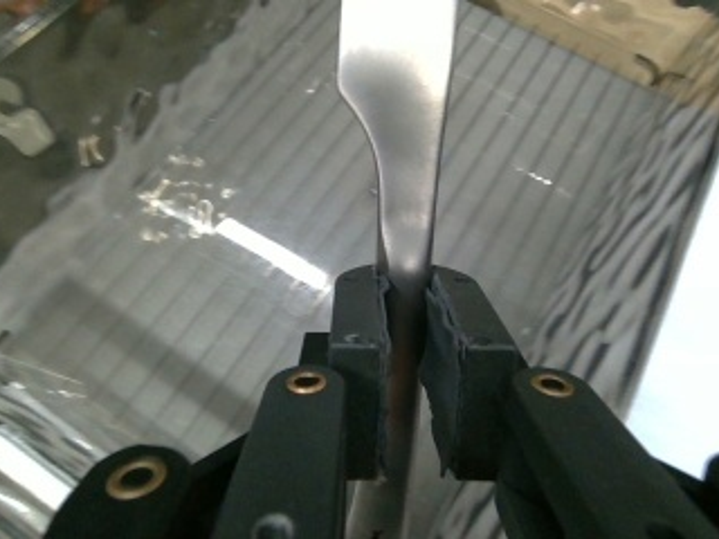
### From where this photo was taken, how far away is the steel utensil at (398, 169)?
8.1 centimeters.

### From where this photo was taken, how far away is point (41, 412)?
15.2 centimeters.

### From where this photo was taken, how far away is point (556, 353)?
13.9 centimeters.

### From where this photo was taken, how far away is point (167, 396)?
15.7 centimeters.

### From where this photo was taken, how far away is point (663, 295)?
9.9 centimeters.

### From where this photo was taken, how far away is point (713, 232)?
19.2 centimeters.

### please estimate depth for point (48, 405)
15.3 centimeters.

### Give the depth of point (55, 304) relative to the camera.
16.6 centimeters.

